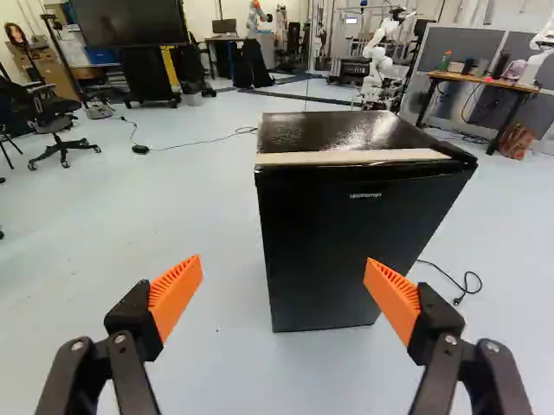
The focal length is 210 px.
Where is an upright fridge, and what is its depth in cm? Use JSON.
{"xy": [351, 238], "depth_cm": 54.2}
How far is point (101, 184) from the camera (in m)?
1.86
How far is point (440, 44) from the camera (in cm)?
241.4
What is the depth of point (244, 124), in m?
3.27
